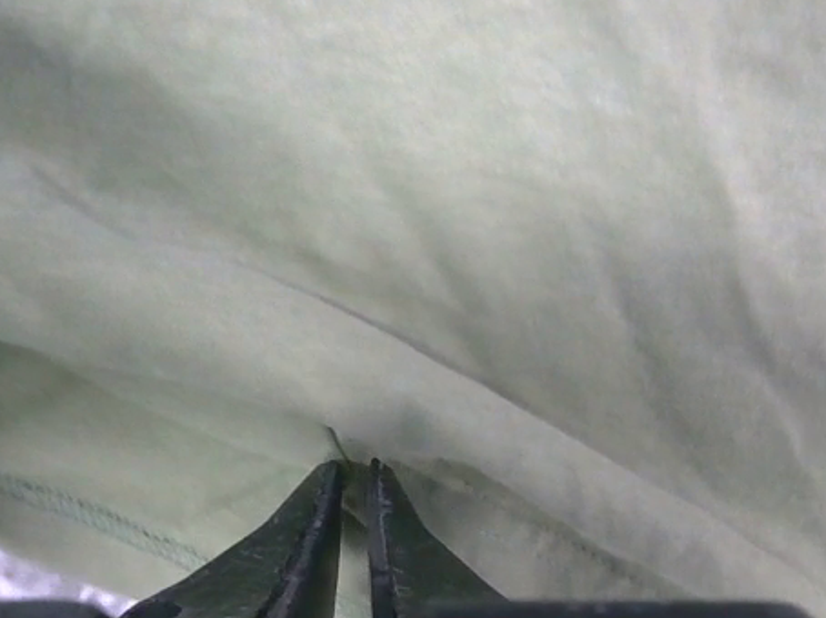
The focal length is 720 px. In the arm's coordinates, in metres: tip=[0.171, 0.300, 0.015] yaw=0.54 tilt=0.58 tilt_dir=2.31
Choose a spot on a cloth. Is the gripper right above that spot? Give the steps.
Cloth: at (572, 239)
Going straight down, the gripper lands at: (354, 480)
Error right in the image: about 0.042 m
Error up in the image: about 0.049 m
Image right, in the arm's axes = (cos(yaw), sin(yaw)) = (cos(0.54), sin(0.54)) = (0.858, 0.514)
Image up, in the arm's axes = (-sin(yaw), cos(yaw)) = (-0.514, 0.858)
Move = error right * image right + error up * image up = 0.042 * (0.858, 0.514) + 0.049 * (-0.514, 0.858) = (0.011, 0.064) m
Goal = tip + move = (0.171, 0.300) + (0.011, 0.064) = (0.182, 0.364) m
Distance to move = sqrt(0.011^2 + 0.064^2) = 0.065 m
Lined up (within 0.02 m)? 0.065 >= 0.02, so no
